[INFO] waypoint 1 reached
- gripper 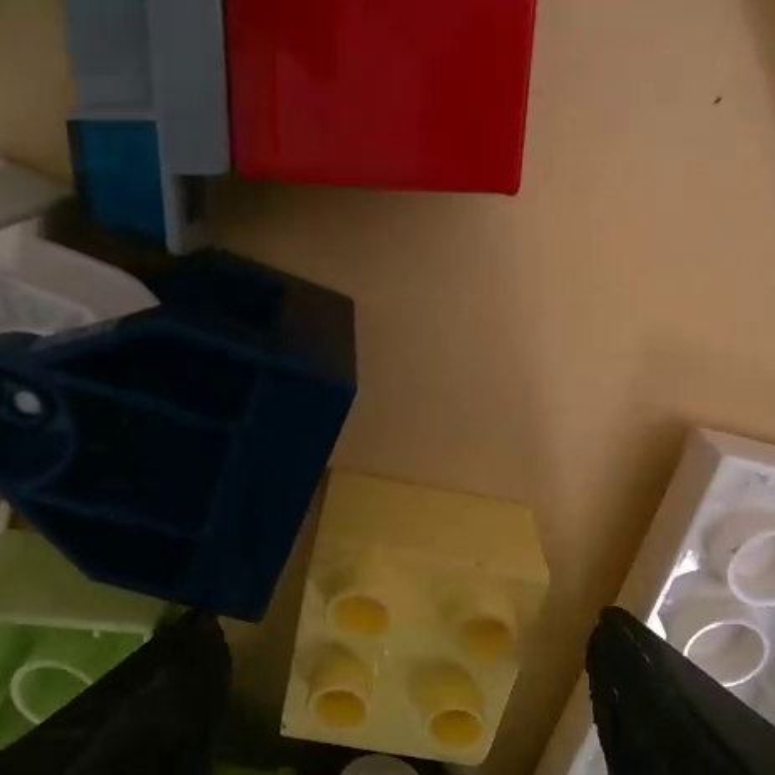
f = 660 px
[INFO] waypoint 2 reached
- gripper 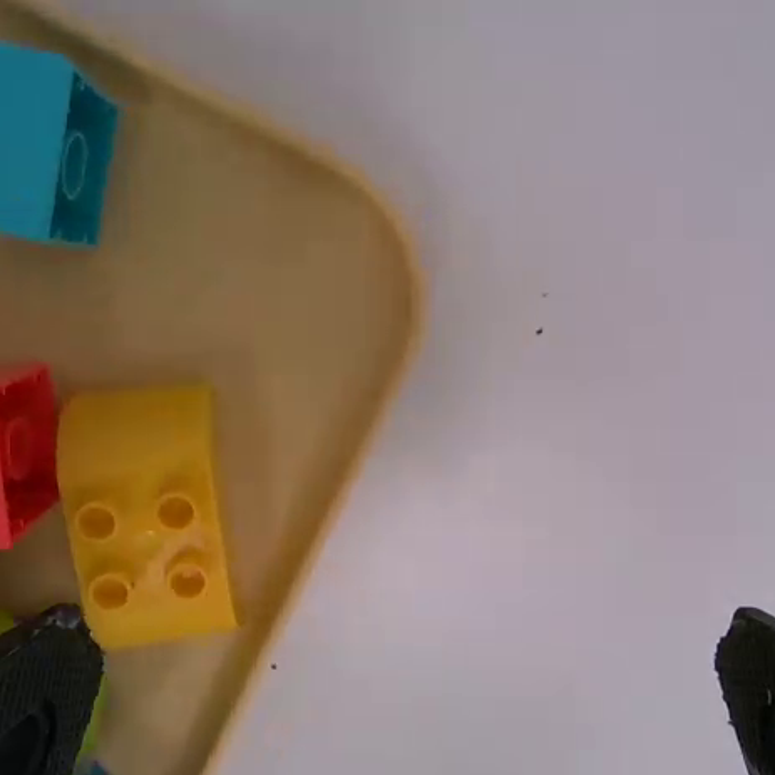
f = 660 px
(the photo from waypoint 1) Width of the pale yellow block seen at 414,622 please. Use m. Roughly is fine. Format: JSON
{"answer_m": 0.03}
